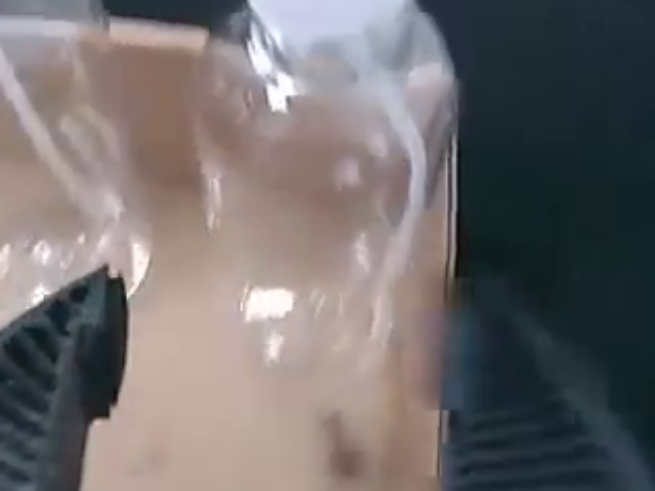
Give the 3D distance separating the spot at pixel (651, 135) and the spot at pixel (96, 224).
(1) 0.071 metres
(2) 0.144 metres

2

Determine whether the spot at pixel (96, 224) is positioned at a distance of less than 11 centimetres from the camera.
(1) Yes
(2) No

2

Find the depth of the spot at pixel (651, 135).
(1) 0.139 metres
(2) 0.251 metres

2

